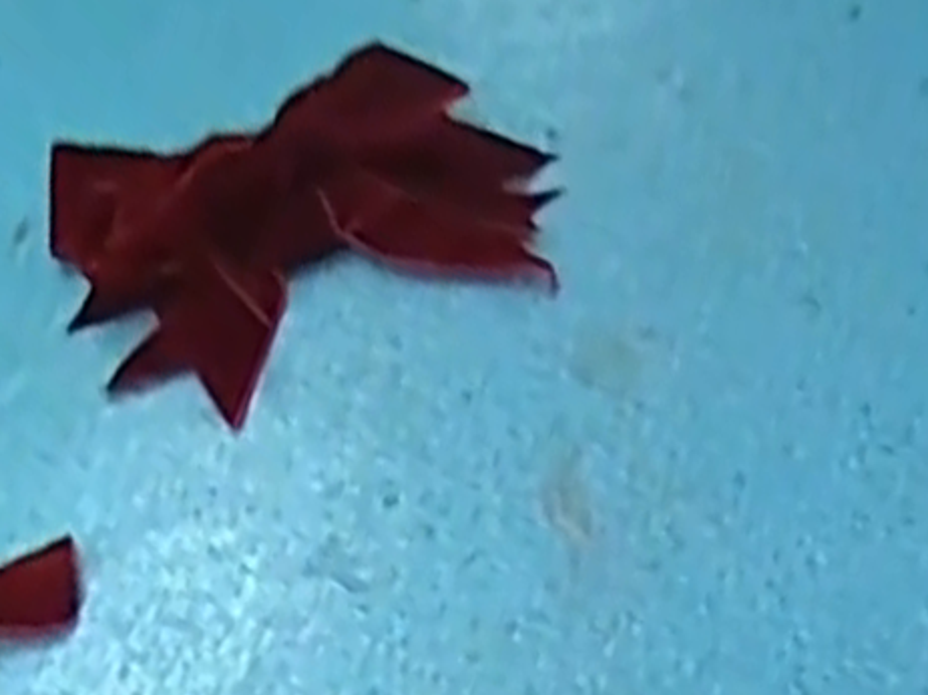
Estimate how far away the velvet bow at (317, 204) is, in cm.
48.4
